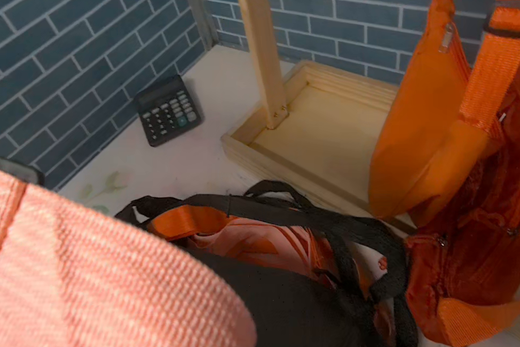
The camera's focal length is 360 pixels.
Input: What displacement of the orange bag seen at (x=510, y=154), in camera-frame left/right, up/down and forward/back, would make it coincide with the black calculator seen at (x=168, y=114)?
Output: 420 millimeters to the left, 86 millimeters up and 380 millimeters forward
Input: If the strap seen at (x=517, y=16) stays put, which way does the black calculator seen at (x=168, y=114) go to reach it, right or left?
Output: right
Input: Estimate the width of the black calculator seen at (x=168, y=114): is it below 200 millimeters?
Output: yes
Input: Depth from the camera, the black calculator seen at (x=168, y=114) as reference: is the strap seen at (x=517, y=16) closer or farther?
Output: closer
